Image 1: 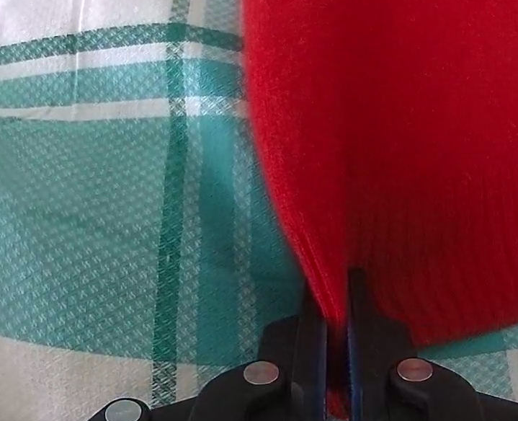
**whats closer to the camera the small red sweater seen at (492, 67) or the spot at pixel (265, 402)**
The spot at pixel (265, 402)

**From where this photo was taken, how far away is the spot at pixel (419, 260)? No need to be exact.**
4 in

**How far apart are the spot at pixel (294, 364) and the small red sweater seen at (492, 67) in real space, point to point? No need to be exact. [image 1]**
4 in

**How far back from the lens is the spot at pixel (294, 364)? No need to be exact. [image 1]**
3 in

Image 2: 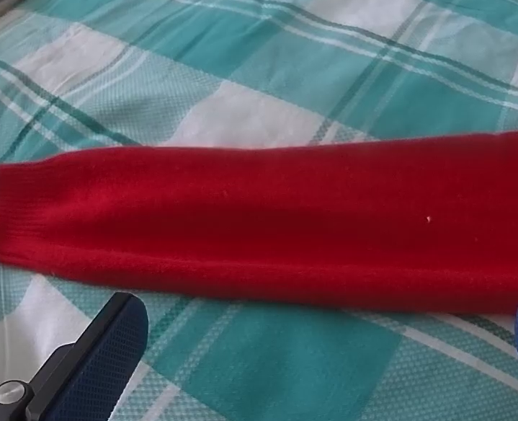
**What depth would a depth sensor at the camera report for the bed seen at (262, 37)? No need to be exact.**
12 in

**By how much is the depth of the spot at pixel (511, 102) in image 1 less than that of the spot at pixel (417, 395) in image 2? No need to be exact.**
2 in

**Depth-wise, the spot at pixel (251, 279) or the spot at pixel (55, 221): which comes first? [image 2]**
The spot at pixel (251, 279)

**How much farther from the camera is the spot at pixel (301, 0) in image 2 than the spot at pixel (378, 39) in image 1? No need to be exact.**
9 in

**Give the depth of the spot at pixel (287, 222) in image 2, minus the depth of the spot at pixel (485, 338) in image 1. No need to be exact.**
5 in

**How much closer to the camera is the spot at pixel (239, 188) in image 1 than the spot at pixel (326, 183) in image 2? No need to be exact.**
5 in

